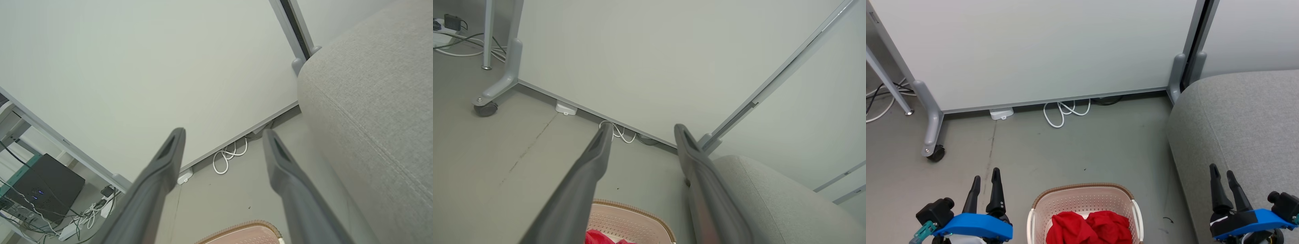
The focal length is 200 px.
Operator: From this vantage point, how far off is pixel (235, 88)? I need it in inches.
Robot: 28.9 inches.
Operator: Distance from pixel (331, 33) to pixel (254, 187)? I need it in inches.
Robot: 23.6 inches.
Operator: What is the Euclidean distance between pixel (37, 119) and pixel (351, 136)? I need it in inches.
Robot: 40.8 inches.
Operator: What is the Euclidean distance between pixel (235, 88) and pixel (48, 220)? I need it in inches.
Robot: 72.8 inches.
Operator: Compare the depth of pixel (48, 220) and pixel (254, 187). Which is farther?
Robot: Pixel (48, 220).
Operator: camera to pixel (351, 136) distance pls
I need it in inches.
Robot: 9.7 inches.
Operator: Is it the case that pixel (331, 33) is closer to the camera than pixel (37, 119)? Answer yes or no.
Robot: Yes.
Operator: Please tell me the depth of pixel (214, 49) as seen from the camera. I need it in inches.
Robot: 26.0 inches.
